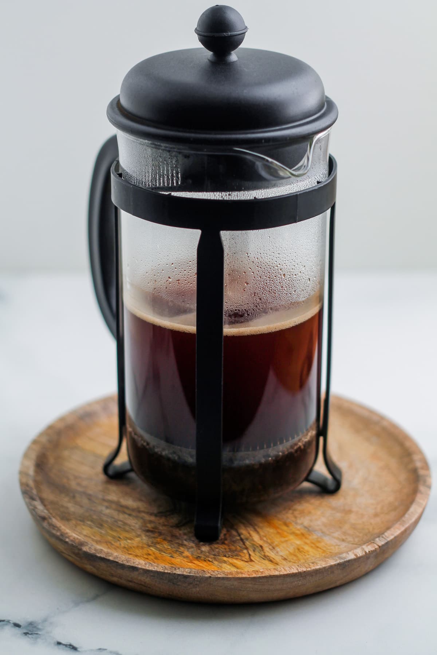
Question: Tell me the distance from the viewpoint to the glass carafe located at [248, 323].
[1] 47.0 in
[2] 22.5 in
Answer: [2] 22.5 in

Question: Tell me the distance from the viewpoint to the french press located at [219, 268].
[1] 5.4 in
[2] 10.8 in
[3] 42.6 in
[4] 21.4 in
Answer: [4] 21.4 in

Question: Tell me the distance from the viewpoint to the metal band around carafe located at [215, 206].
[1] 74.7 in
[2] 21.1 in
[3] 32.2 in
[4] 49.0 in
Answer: [2] 21.1 in

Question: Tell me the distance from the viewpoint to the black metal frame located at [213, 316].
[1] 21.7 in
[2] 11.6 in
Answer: [1] 21.7 in

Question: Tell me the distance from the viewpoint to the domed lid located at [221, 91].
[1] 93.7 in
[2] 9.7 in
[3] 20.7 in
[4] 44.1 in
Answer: [3] 20.7 in

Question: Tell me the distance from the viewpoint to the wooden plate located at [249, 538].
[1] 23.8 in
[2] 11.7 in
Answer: [1] 23.8 in

